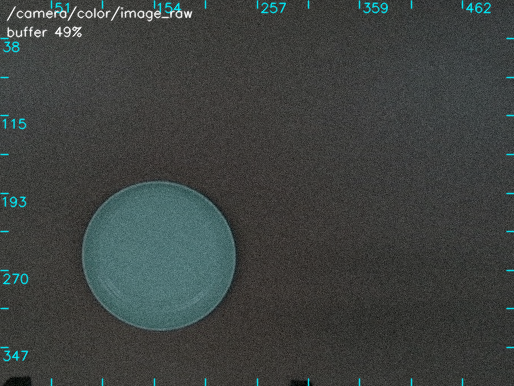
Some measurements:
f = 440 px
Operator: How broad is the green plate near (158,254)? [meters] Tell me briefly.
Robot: Around 0.201 m across.
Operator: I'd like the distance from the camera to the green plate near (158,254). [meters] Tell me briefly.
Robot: Close to 0.582 m.
